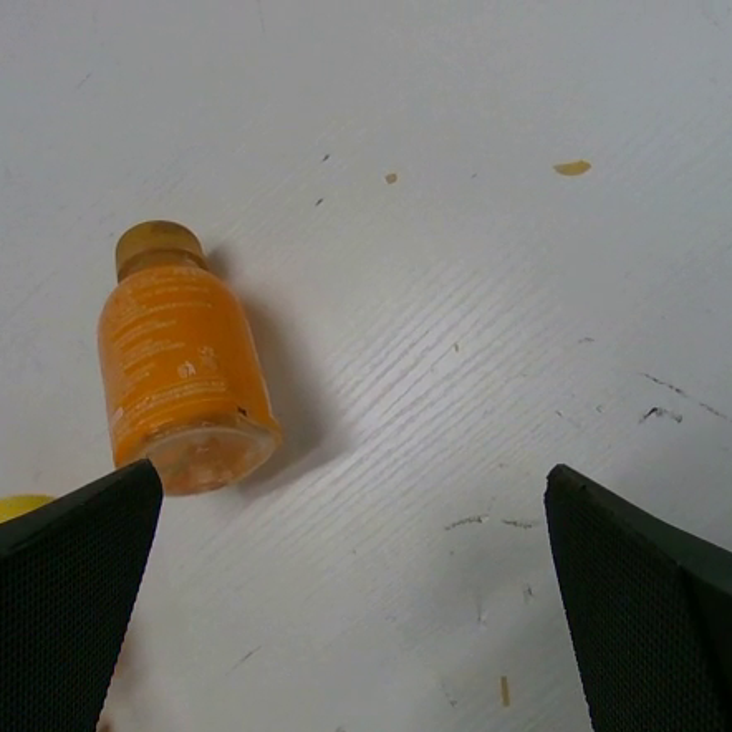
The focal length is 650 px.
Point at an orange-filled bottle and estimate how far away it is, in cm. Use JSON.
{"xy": [179, 373], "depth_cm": 23.4}
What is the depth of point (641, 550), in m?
0.096
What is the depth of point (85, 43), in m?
0.362
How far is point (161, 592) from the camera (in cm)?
30.2
